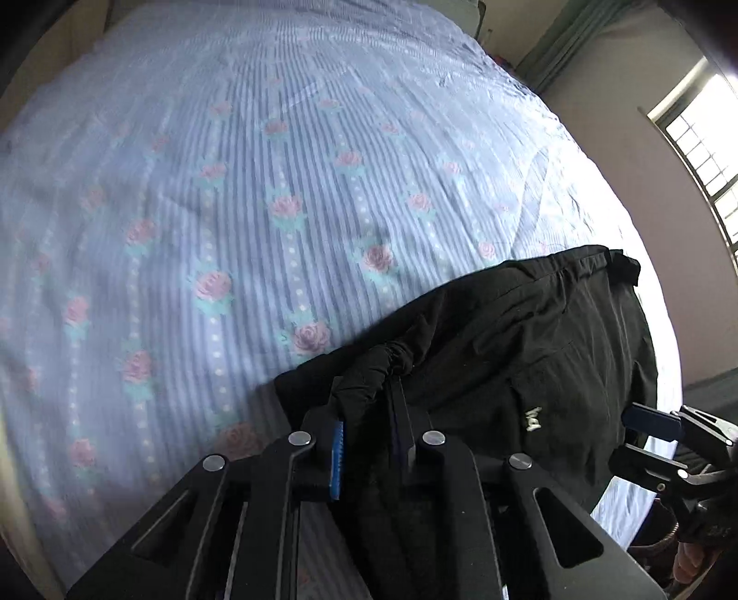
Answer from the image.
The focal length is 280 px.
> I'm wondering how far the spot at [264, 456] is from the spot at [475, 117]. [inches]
About 16.8 inches.
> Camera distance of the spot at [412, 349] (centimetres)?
About 13.4 centimetres.
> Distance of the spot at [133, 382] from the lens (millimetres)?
About 101 millimetres.
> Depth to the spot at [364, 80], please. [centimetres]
About 25.1 centimetres.
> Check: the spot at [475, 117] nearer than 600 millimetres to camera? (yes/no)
Yes.
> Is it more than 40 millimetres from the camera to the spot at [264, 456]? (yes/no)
Yes.
